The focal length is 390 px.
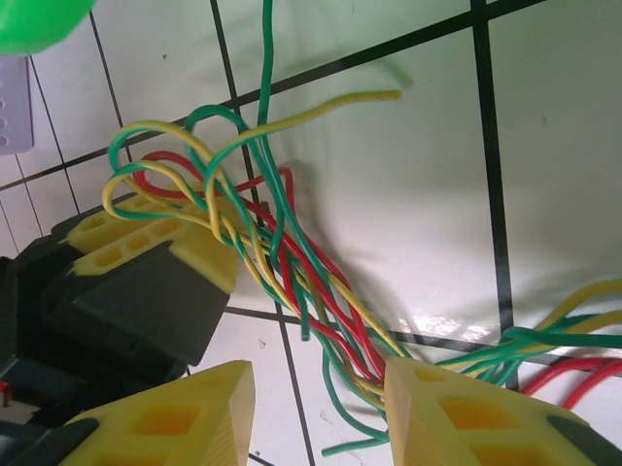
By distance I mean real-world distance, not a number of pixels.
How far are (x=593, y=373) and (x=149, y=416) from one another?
11.7cm

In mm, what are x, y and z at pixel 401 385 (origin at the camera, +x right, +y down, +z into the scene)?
(18, 30, 77)

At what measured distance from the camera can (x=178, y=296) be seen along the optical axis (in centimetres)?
14.2

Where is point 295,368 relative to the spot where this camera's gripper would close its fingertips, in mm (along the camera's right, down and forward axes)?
(-9, 30, 94)

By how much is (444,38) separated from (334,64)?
0.038 m

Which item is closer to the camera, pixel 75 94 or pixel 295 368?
pixel 295 368

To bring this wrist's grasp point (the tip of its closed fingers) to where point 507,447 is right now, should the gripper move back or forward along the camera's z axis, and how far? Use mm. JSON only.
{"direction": "back", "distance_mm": 36}

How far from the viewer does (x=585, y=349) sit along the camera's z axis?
108 millimetres

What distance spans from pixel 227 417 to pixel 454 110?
100mm

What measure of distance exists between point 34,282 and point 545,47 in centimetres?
18.5

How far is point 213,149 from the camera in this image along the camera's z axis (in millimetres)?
181

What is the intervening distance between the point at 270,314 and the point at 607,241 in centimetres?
13.6

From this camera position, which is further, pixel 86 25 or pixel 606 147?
pixel 86 25

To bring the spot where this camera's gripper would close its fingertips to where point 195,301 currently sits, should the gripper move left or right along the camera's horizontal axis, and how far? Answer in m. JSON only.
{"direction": "left", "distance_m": 0.046}

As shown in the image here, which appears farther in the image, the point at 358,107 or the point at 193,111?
the point at 193,111

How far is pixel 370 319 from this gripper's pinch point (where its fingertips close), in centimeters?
5.5

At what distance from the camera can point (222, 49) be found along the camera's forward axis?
160 millimetres

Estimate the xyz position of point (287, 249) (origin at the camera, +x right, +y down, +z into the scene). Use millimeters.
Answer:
(-9, 5, 152)

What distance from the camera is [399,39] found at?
0.379 feet

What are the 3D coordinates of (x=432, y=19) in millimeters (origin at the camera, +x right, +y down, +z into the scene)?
(35, -62, 109)

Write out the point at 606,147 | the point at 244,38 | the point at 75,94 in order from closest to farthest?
1. the point at 606,147
2. the point at 244,38
3. the point at 75,94

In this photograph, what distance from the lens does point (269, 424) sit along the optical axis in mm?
214

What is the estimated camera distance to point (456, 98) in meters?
0.111

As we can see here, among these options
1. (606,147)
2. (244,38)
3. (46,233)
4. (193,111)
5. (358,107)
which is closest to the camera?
(606,147)

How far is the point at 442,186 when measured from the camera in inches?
4.73

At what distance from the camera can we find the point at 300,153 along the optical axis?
150 mm
